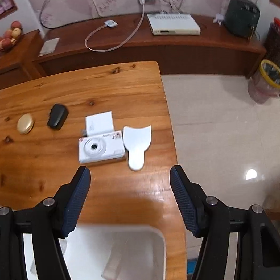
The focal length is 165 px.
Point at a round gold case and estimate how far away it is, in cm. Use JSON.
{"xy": [25, 124], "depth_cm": 33.6}
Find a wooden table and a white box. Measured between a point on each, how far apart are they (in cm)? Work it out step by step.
Wooden table: at (27, 170), depth ≈ 30.3 cm
White box: at (99, 122), depth ≈ 30.9 cm
Gap across the image ≈ 19.8 cm
Depth gap = 30.9 − 30.3 = 0.6 cm
Straight-line distance = √(gap across the image² + depth gap²) = √(19.8² + 0.6²) = 19.8 cm
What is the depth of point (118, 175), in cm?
29.0
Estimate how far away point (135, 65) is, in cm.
39.7
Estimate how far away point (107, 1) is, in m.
0.901
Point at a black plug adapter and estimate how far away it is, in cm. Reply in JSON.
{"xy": [57, 115], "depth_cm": 32.8}
